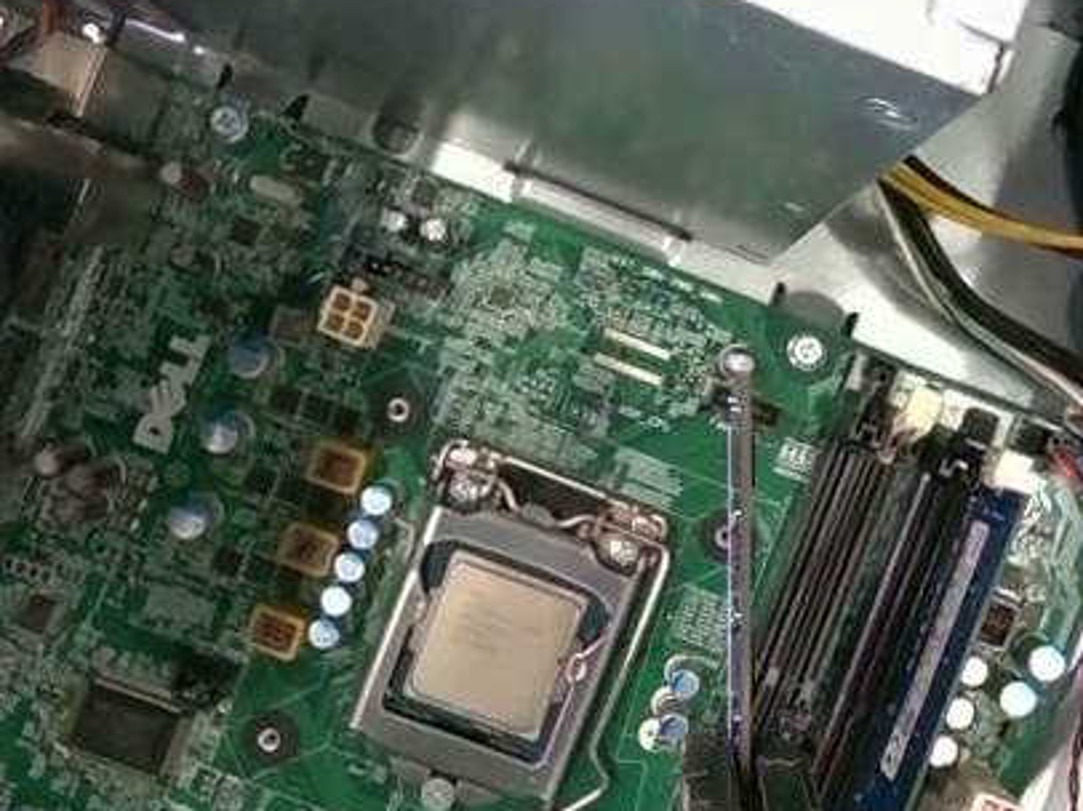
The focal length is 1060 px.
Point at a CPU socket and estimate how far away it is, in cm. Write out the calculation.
Location: (502, 644)
Opposite edges: (452, 778), (565, 482)
Apparent span = √((565 − 452)² + (778 − 482)²) = 317 px
Real span ≈ 6.6 cm
Distance from the camera = focal length × real span ÷ apparent span = 1060 × 6.6 ÷ 317 = 22.1 cm
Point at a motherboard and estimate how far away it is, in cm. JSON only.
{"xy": [353, 542], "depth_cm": 21.7}
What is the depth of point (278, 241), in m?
0.23
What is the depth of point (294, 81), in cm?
23.1
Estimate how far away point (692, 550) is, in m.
0.23
